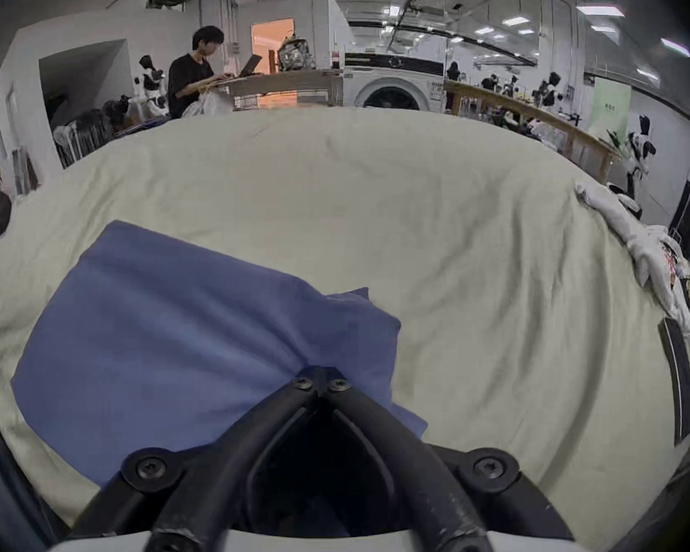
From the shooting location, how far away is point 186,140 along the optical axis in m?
0.432

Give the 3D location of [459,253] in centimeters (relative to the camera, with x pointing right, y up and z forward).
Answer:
(9.5, 1.7, 18.8)

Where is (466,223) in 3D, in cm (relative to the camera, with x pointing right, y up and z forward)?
(11.9, 4.9, 21.6)

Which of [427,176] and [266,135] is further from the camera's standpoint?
[266,135]

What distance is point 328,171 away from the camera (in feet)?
0.922

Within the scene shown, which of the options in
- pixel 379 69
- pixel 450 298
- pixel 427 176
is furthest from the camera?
pixel 379 69

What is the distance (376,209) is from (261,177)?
150mm

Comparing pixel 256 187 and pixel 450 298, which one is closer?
pixel 450 298

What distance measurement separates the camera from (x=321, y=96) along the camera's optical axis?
4.659 ft

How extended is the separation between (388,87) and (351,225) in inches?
54.76

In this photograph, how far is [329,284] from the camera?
16.2cm

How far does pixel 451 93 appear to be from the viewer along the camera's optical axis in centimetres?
111.9

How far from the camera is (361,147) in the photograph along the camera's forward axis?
34.9cm

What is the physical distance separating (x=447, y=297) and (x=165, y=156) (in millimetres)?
525

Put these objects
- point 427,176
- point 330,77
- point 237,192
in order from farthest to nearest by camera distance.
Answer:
point 330,77 → point 427,176 → point 237,192

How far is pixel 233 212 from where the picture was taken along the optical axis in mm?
217

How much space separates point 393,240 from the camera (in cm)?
19.5

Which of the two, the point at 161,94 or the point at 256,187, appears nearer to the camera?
the point at 256,187

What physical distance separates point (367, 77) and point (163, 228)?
1411 millimetres

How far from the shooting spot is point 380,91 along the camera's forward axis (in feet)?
3.717

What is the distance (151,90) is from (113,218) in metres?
4.010

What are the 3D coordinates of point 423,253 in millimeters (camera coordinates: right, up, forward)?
(62, 17, 186)

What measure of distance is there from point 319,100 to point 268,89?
384 mm
